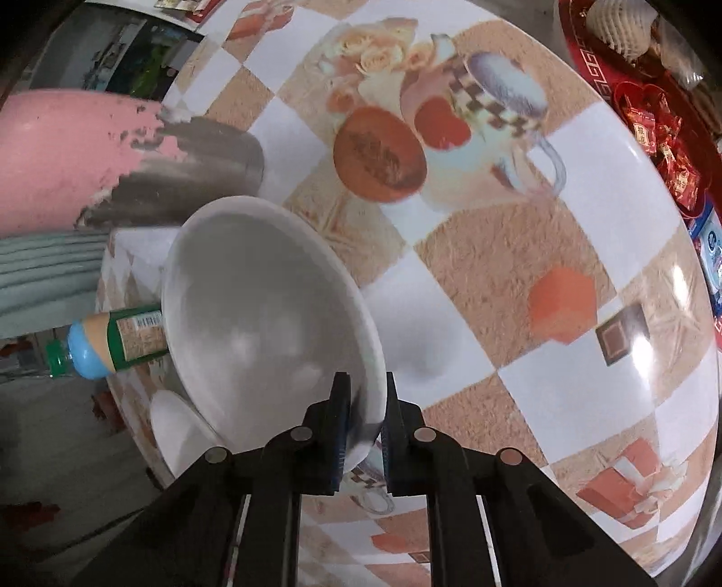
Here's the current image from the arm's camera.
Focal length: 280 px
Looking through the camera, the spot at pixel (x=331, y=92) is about 4 inches away.
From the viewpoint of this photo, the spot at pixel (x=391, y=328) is 5 inches away.
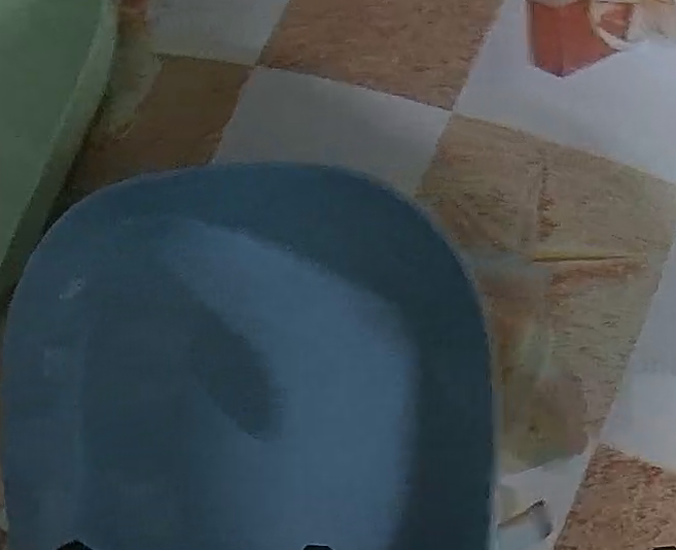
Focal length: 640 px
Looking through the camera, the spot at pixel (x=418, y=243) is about 5 inches away.
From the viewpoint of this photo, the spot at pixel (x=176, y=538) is 6 inches away.
